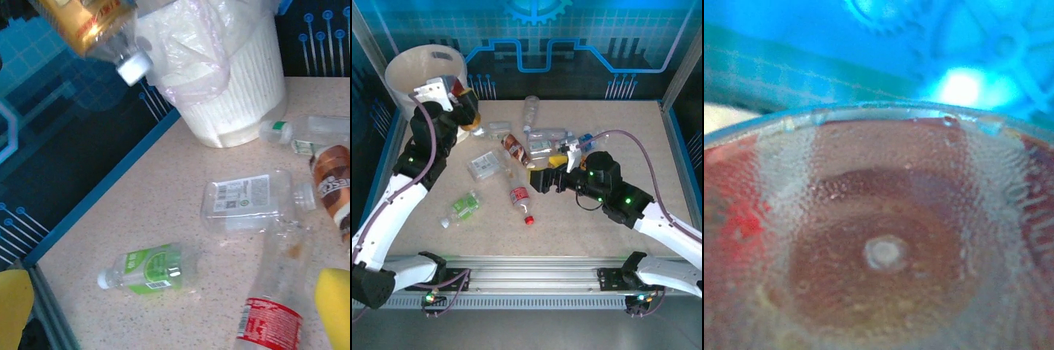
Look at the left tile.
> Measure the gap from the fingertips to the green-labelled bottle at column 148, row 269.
roughly 33.8 cm
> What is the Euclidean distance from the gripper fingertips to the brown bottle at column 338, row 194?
roughly 34.1 cm
